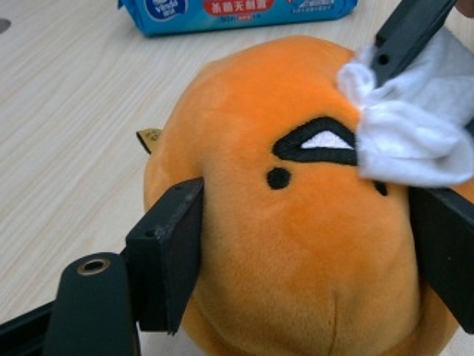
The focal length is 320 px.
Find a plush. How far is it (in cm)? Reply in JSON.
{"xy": [311, 288], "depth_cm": 7.1}
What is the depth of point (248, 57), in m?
0.10
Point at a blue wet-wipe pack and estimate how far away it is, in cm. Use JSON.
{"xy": [162, 17], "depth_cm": 27.9}
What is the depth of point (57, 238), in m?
0.18
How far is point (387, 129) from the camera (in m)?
0.09
